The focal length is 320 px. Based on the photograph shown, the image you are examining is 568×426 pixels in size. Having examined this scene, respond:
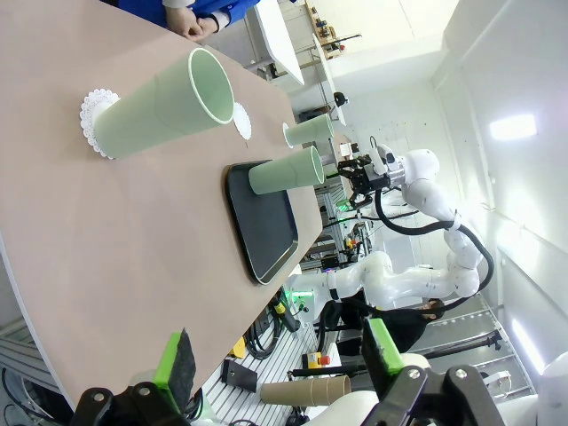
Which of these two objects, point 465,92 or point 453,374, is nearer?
point 453,374

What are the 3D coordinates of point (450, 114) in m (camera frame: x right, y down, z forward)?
(2.655, -1.612, 4.453)

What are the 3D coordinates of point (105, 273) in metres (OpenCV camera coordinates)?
(-0.197, 0.063, 0.316)

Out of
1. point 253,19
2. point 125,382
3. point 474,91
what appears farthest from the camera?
point 474,91

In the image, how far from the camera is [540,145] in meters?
2.236

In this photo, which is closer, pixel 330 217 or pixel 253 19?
pixel 253 19

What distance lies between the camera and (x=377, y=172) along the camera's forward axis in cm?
88.5

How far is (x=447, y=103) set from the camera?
14.618 feet

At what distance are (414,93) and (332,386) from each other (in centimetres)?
500.5

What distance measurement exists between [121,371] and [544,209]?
11.174 feet

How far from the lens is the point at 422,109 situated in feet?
15.317

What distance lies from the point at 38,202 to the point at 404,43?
4558 millimetres

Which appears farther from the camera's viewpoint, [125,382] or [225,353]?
[225,353]

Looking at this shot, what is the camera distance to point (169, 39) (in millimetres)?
513

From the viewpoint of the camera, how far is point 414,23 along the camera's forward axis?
13.280ft

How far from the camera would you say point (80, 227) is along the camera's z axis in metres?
0.297

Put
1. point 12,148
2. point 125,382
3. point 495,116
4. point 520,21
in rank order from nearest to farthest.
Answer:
point 12,148, point 125,382, point 520,21, point 495,116

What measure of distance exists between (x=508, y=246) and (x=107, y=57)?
14.005ft

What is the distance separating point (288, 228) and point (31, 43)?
76.2 centimetres

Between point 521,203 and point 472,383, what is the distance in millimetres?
3763

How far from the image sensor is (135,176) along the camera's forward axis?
39.3 centimetres

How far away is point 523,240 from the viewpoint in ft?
9.496

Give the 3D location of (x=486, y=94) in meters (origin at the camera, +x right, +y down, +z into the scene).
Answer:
(2.420, -1.450, 3.088)
